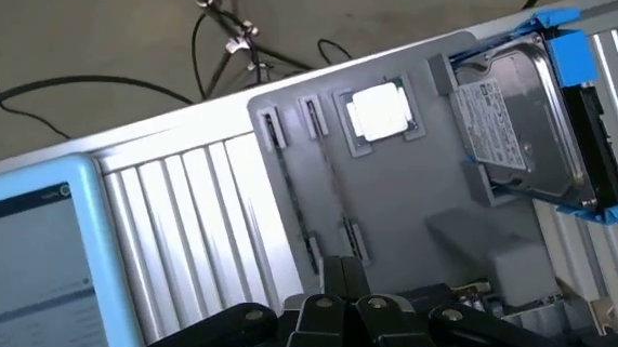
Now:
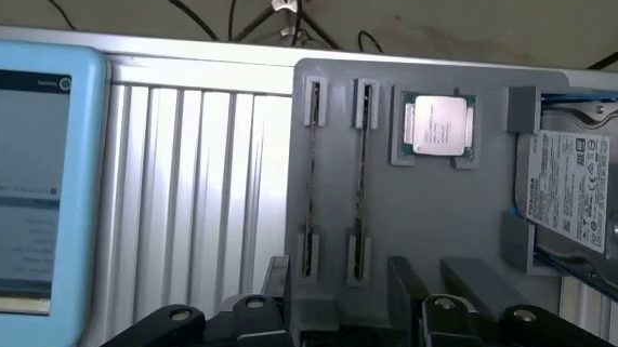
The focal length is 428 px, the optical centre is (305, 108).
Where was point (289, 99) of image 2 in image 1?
[253, 135]
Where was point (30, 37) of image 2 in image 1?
[24, 162]
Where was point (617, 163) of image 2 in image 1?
[507, 97]
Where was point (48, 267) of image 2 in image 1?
[104, 345]
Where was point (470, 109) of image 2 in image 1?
[400, 89]
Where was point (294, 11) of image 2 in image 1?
[249, 48]
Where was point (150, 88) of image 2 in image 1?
[137, 167]
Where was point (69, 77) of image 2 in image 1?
[66, 183]
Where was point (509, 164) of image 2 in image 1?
[451, 121]
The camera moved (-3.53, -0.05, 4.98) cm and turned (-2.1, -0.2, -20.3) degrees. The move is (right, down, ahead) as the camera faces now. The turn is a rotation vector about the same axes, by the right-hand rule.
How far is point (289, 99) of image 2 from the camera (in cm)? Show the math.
Match in image 1: (253, 135)
Lens distortion: small
Without the rotation = (253, 135) rotated by (2.1, 0.2, 20.3) degrees = (251, 100)
Shift in x = 251 - 289 = -38 px
Pixels from centre = 251 - 305 = -54 px
Depth = (focal length * move right - pixels from centre * move ahead) / shift = (428 * (-3.53) - (-54) * 4.98) / (-38) = (-1510.84 - (-268.92)) / (-38) = -1241.92 / (-38) = 32.7 cm
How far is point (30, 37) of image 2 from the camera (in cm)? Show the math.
Match in image 1: (24, 162)
Lens distortion: small
Without the rotation = (24, 162) rotated by (2.1, 0.2, 20.3) degrees = (27, 46)
Shift in y = 46 - 37 = 9 px, too small to triangulate
Estimated depth ≈ 30.9 cm
